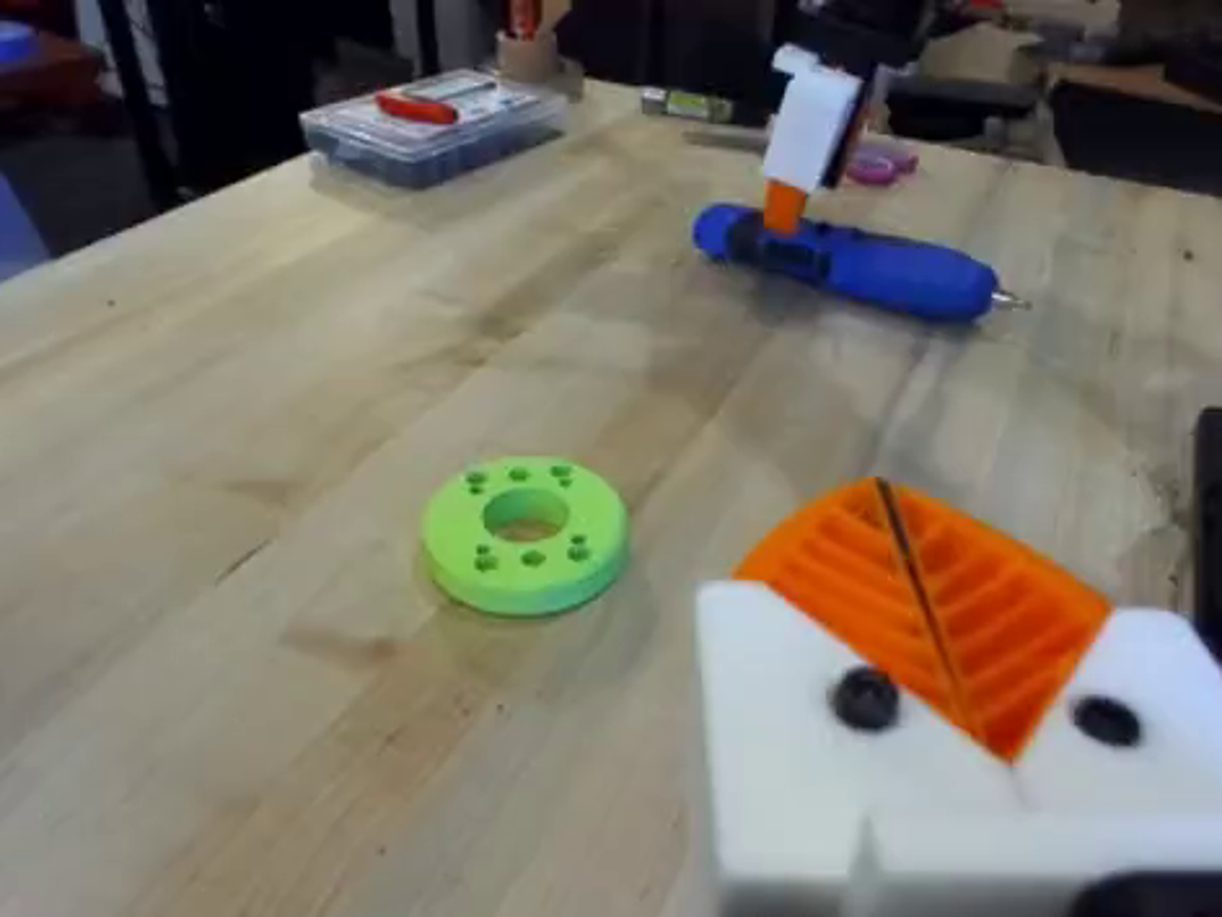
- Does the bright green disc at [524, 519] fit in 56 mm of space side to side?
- Nope.
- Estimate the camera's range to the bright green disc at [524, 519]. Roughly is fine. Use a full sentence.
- The camera is separated from the bright green disc at [524, 519] by 0.44 m.
